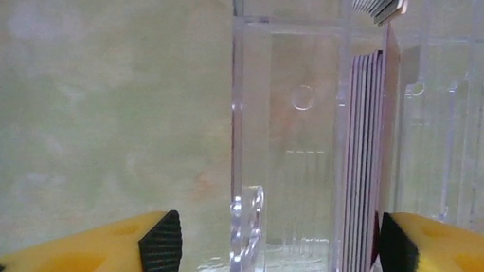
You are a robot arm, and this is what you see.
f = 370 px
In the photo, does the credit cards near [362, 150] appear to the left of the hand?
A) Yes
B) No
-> B) No
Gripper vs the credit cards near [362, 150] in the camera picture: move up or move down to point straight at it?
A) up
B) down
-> A) up
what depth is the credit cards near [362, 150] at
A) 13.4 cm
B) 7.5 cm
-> B) 7.5 cm
